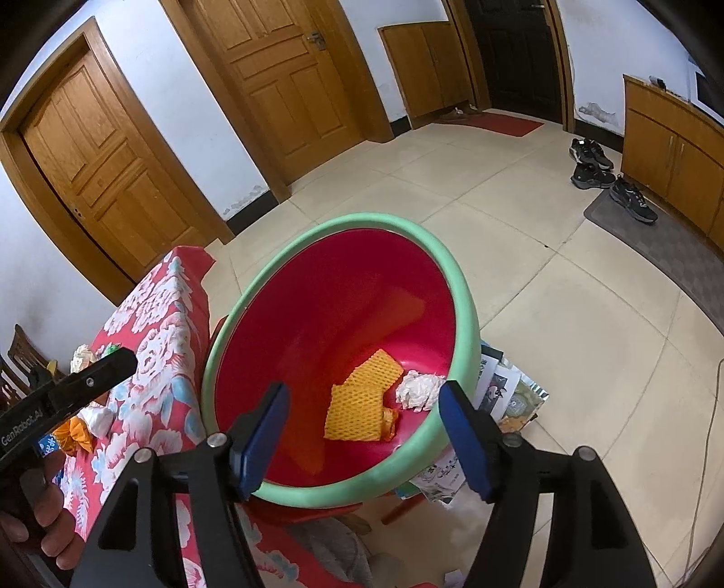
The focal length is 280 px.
The camera is separated from the spot at pixel (499, 367) by 14.1 in.
In this image, the depth of the spot at pixel (158, 424) is roughly 6.6 in.
Out of the spot at pixel (578, 251) and the spot at pixel (285, 177), the one further from the camera is the spot at pixel (285, 177).
From the lens, the spot at pixel (129, 249) is about 56.2 in away.
In this image, the spot at pixel (535, 330) is behind the spot at pixel (275, 341) by roughly 13.1 in.
The actual distance between the spot at pixel (578, 251) and the spot at pixel (275, 341) is close to 38.0 in.
